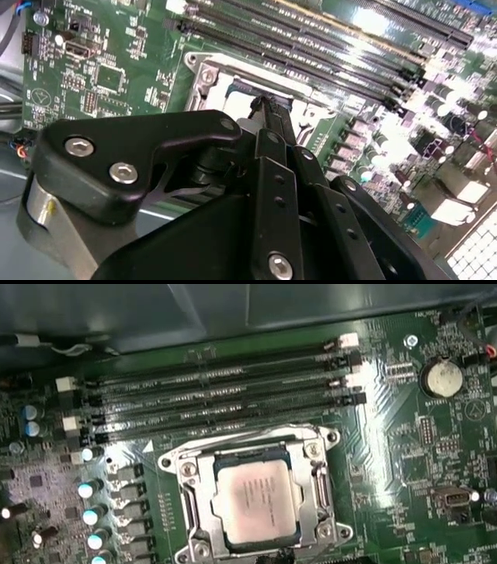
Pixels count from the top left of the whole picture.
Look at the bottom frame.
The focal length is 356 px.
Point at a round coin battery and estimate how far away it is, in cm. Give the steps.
Position in the image: (441, 376)
Endpoints: (423, 367), (459, 390)
Span in pixels = sqrt((459 - 423)**2 + (390 - 367)**2) = 43 px
Actual span ~ 2.3 cm
Distance = focal length * actual span / span in pixels = 356 * 2.3 / 43 = 19.0 cm
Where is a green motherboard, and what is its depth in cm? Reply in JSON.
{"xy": [411, 481], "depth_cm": 20.6}
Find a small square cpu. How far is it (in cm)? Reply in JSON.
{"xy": [256, 502], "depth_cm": 19.6}
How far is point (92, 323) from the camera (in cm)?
15.0
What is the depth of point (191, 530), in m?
0.20
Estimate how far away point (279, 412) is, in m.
0.20
